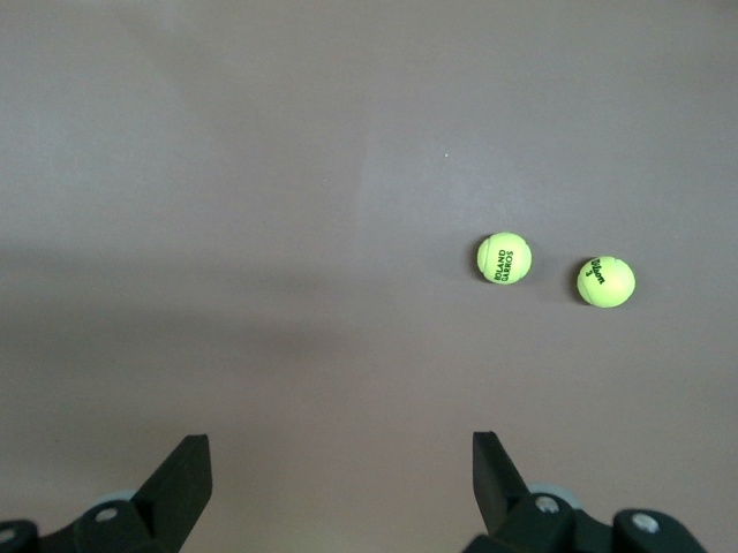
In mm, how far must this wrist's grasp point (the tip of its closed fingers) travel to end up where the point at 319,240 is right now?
479

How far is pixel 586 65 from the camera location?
590 mm

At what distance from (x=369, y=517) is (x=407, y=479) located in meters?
0.084

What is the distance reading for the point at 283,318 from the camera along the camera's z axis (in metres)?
0.638

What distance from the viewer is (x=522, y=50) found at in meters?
0.591

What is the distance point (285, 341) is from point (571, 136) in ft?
1.600

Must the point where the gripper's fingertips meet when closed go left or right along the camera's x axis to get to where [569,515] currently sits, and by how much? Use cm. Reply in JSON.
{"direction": "right", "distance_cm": 5.6}

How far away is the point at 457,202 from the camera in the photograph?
61.5cm

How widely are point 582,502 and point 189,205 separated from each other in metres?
0.716

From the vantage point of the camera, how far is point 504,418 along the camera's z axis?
25.35 inches

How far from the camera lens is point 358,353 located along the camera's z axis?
0.640 meters

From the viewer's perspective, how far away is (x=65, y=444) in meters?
0.668

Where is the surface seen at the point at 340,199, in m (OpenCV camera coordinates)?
(-0.043, -0.109, 0.619)

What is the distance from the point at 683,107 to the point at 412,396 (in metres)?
0.541

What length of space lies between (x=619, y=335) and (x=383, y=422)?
359 millimetres

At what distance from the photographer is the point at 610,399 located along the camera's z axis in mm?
637

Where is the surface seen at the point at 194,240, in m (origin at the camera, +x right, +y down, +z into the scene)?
(-0.251, -0.054, 0.630)

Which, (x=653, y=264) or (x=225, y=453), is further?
(x=225, y=453)

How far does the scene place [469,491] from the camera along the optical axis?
2.154ft

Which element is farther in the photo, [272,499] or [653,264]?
[272,499]

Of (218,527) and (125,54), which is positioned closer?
(125,54)

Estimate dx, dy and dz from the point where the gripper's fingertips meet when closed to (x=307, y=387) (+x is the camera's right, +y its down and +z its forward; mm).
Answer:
(-83, 99, 483)

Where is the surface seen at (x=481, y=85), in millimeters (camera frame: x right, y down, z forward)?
(148, -259, 597)

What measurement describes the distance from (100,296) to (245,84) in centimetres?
36.7

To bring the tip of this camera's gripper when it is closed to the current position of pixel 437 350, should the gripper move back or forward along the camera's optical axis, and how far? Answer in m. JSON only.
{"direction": "forward", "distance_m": 0.473}
